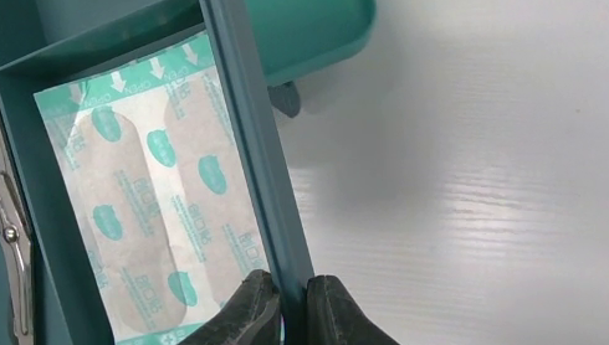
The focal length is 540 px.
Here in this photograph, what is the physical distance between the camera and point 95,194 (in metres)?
0.166

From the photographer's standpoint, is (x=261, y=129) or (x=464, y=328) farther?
(x=464, y=328)

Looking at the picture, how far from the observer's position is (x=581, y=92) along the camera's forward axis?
0.338 metres

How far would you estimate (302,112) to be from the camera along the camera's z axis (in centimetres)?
40.3

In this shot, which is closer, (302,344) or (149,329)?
(302,344)

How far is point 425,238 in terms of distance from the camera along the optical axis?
356 millimetres

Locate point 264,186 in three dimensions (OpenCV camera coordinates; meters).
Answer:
(-0.010, 0.004, 0.132)

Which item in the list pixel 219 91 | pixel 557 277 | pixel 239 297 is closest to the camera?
pixel 239 297

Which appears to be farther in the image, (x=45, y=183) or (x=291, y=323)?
(x=45, y=183)

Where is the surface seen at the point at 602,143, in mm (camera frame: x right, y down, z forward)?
(182, -17, 329)

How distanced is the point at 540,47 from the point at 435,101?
0.237 ft

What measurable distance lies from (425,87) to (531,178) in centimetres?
9.2

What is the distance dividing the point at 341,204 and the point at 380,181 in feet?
0.106

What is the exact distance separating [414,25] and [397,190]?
116 millimetres

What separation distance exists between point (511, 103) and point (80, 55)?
0.274 metres

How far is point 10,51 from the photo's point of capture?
17.5 cm

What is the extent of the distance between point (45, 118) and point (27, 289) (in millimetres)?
64

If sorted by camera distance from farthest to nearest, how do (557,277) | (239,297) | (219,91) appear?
1. (557,277)
2. (219,91)
3. (239,297)

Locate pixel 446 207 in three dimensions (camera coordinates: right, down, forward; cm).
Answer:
(9.4, 2.4, 35.5)

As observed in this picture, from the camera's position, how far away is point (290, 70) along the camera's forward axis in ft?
1.048

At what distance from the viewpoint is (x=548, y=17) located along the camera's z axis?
1.153ft

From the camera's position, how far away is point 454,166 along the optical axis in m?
0.358

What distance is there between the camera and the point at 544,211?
33.4cm
